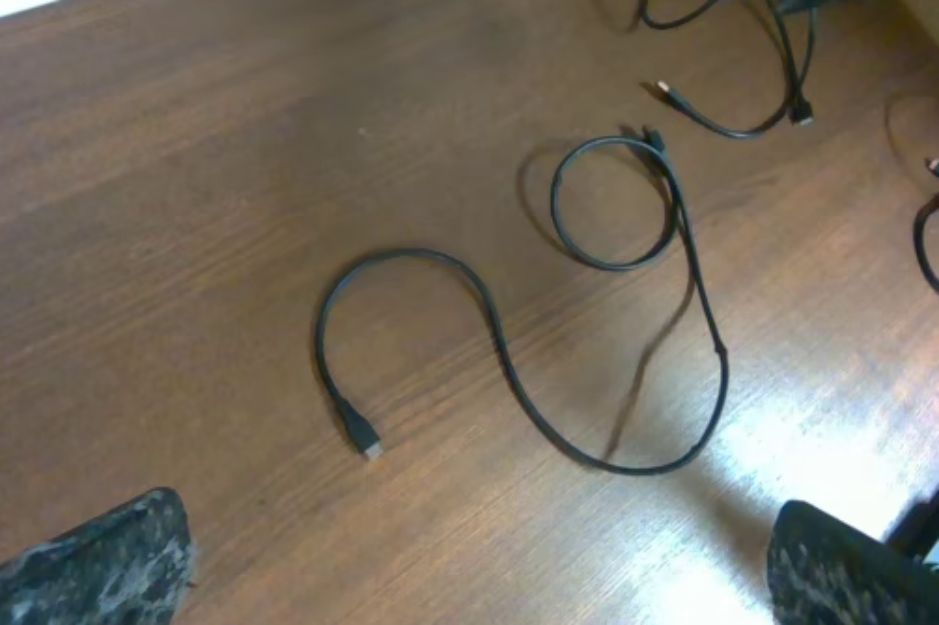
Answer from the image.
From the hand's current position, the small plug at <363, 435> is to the left.
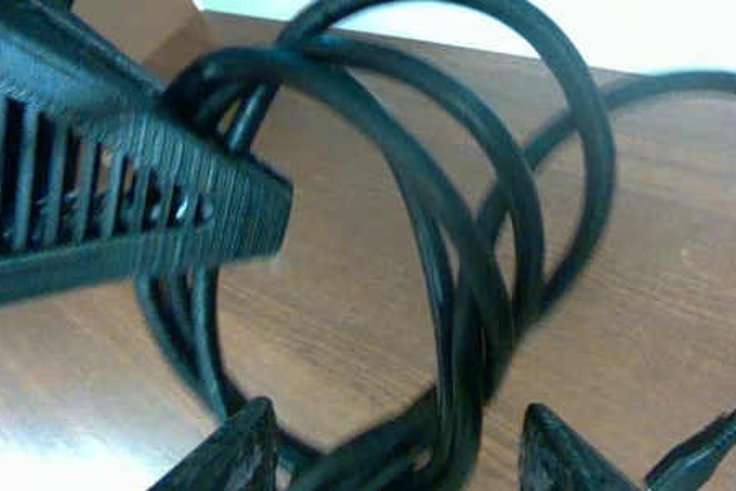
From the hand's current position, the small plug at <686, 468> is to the right.
